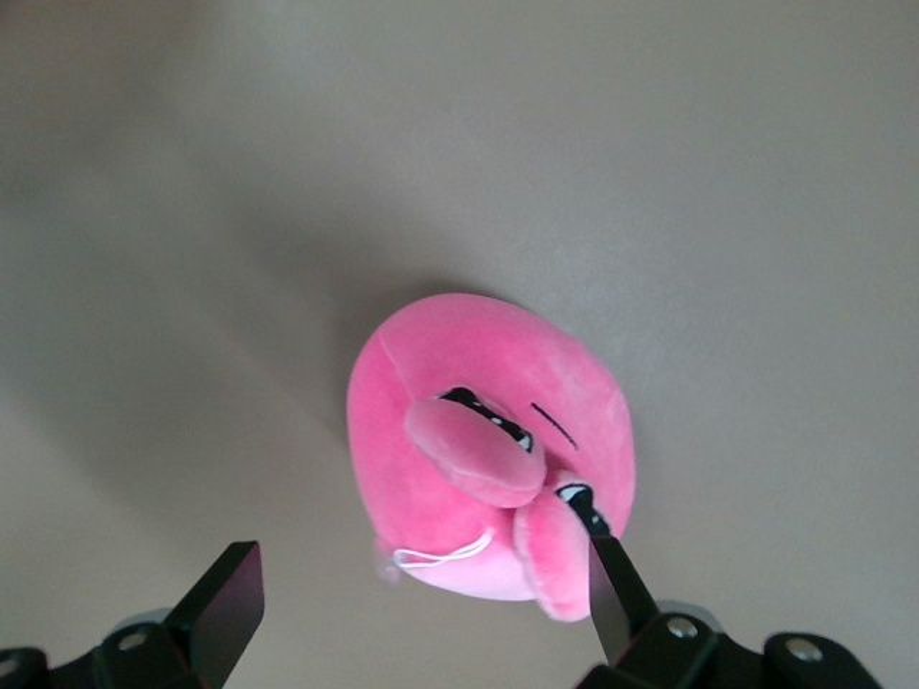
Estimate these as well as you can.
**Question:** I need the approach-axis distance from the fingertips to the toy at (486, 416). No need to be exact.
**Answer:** 7 cm

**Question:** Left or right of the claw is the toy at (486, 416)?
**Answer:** Right

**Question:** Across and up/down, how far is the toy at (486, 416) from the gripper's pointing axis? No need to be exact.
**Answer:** Right by 2 cm / up by 2 cm

